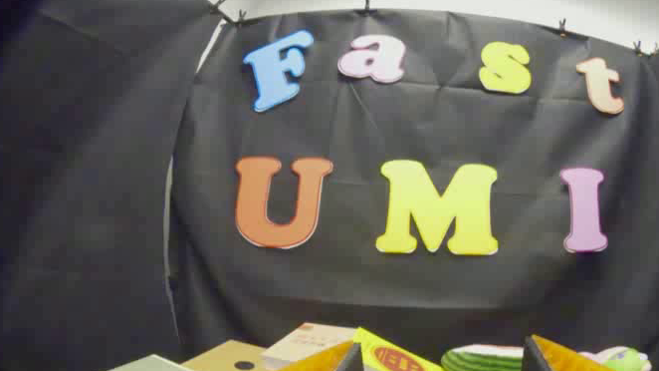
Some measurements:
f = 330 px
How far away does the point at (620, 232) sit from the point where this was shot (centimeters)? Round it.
73 centimeters
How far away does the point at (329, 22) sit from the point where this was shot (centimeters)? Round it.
121 centimeters
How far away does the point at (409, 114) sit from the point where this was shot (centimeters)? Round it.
102 centimeters
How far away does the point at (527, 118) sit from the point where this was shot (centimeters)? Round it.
92 centimeters
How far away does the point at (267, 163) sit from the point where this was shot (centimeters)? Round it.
109 centimeters
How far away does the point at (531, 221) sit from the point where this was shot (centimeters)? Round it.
83 centimeters
